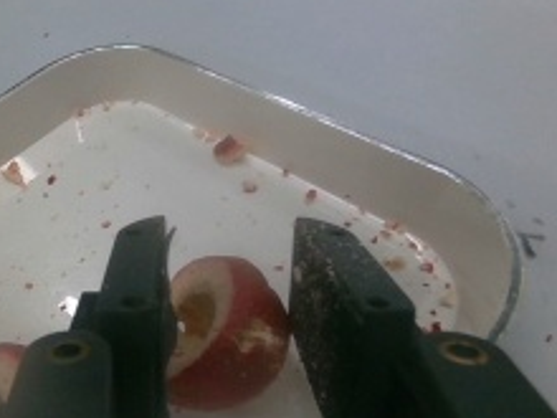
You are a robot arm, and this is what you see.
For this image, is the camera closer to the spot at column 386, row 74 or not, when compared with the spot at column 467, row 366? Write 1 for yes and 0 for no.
0

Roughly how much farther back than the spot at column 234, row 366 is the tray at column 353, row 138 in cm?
Roughly 5.4cm

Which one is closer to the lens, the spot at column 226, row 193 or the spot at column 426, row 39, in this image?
The spot at column 226, row 193

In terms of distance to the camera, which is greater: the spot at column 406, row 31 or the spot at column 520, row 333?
The spot at column 406, row 31

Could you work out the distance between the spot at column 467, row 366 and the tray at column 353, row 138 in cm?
Roughly 8.1cm

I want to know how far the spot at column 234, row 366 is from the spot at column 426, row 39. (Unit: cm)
Roughly 15.0cm

